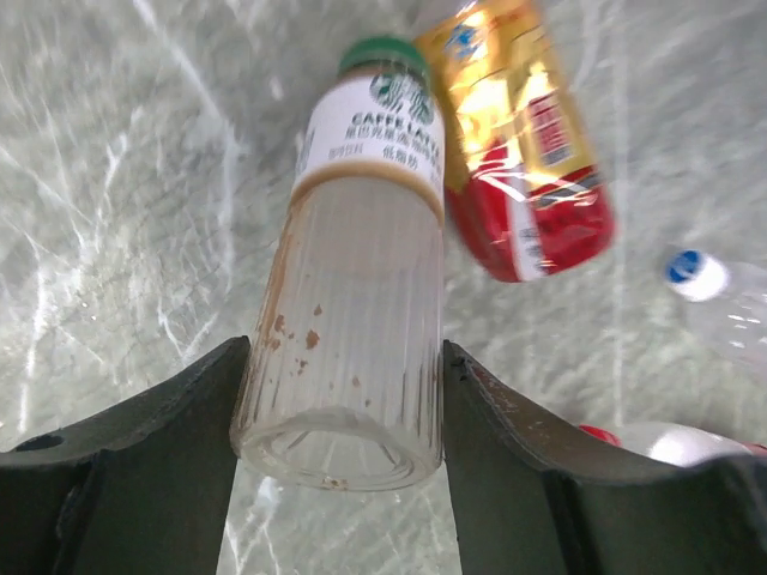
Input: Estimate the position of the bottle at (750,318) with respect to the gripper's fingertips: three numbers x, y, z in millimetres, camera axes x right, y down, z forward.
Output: (264, 1, 194)
